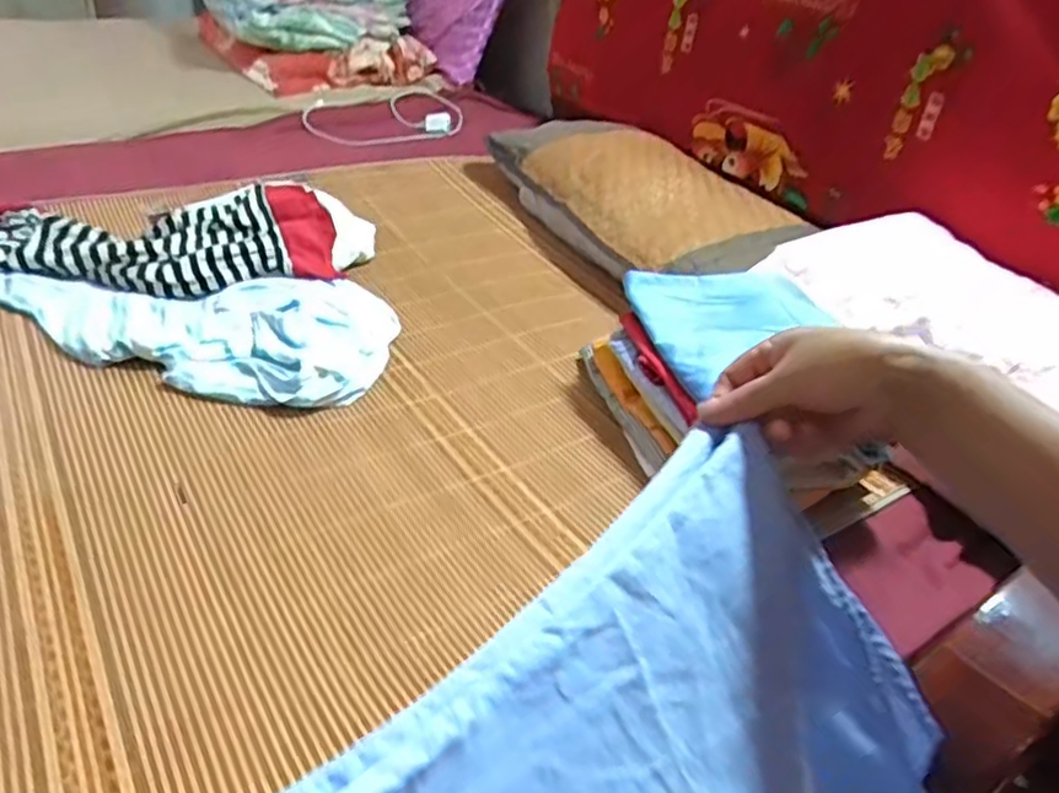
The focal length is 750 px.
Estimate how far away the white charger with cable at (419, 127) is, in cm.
156.0
